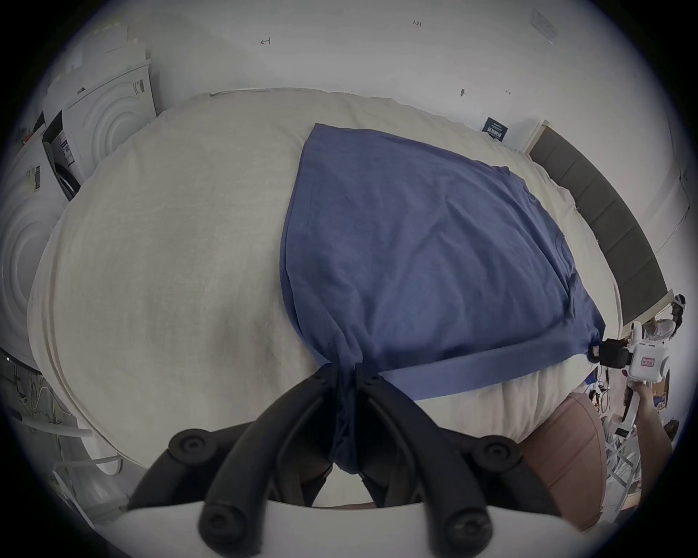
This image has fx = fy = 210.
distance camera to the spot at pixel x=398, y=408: 6.6 cm
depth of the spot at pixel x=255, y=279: 17.7 cm
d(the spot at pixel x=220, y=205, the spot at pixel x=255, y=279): 12.2 cm
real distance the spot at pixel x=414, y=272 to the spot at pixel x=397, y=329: 6.5 cm
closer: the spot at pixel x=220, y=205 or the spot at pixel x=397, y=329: the spot at pixel x=397, y=329
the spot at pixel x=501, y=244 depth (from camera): 26.1 cm
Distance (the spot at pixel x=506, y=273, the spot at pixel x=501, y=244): 6.1 cm
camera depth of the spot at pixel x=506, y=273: 22.8 cm
